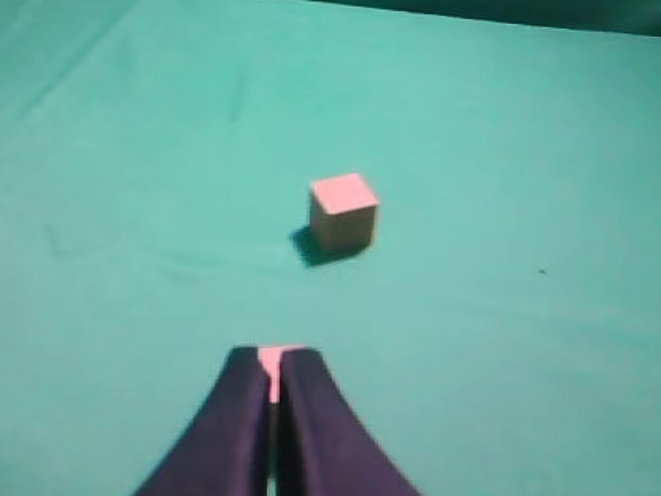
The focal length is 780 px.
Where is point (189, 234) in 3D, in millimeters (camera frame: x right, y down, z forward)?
(-82, -8, 449)

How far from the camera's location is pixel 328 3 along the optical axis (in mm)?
691

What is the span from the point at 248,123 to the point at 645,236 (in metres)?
0.26

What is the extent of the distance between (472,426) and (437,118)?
0.26m

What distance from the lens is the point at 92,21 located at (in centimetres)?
65.2

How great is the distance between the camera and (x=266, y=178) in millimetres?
492

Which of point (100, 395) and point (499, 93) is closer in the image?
point (100, 395)

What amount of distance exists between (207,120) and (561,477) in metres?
0.32

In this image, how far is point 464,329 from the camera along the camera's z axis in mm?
405

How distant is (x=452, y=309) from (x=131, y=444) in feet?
0.57

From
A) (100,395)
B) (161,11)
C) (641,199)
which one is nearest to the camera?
(100,395)

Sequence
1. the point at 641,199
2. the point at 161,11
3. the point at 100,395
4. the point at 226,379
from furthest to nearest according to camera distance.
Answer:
the point at 161,11, the point at 641,199, the point at 100,395, the point at 226,379

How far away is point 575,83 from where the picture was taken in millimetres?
596

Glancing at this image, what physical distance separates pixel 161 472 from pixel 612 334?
1.194 feet

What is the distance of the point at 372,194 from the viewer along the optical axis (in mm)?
439

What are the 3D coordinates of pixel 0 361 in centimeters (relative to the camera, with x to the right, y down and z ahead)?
(-15.8, 5.4, 37.3)

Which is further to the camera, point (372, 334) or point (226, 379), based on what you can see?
point (372, 334)

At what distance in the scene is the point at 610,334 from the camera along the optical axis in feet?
1.34

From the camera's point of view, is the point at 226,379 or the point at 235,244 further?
the point at 235,244

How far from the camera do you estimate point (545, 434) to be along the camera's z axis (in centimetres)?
36.1

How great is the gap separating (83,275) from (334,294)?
0.14 meters

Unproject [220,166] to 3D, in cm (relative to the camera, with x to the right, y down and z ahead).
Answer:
(-7.2, -5.3, 50.1)

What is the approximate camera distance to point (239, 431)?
0.294ft
